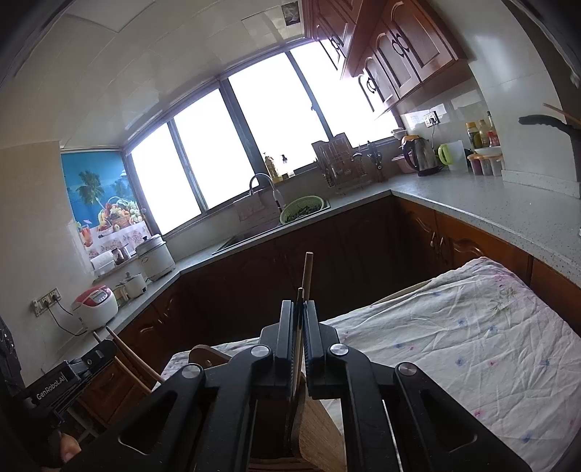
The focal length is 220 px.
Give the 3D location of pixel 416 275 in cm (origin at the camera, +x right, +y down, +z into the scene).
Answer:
(67.5, 14.3, 111.0)

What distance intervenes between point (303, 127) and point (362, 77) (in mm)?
676

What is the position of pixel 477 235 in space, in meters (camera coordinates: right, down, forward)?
(0.483, -0.038, 0.446)

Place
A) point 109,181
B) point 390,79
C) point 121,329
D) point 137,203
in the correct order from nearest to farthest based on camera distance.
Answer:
1. point 121,329
2. point 390,79
3. point 109,181
4. point 137,203

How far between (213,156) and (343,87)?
134.7 cm

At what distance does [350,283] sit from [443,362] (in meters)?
1.10

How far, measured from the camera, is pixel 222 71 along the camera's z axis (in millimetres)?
1526

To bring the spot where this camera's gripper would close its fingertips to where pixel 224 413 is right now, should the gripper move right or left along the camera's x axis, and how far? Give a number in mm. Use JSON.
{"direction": "left", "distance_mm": 21}

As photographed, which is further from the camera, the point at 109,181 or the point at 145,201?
the point at 145,201

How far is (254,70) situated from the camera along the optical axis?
1568 millimetres

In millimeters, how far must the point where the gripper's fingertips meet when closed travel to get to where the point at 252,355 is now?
57

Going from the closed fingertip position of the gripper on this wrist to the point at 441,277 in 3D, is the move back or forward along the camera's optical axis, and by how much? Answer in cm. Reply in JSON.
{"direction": "forward", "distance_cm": 23.7}

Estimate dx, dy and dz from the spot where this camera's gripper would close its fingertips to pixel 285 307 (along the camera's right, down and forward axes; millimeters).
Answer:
(-6, -7, -17)

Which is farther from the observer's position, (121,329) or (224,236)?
(224,236)

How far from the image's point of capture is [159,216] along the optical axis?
2102mm

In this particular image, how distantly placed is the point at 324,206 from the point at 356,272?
0.44 meters

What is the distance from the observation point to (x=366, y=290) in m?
1.31

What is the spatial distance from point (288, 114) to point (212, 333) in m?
1.90

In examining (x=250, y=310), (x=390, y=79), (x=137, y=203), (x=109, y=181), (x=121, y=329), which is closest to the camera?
(x=121, y=329)

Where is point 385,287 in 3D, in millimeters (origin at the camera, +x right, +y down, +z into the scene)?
(562, 238, 1296)

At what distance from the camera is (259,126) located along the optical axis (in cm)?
175.6

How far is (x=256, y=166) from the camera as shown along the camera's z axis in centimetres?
186.0

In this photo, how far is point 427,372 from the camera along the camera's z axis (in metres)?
0.22

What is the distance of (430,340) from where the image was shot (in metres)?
0.27

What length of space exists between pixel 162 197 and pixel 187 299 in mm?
1291

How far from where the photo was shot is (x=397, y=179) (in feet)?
4.24

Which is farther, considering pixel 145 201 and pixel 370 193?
pixel 145 201
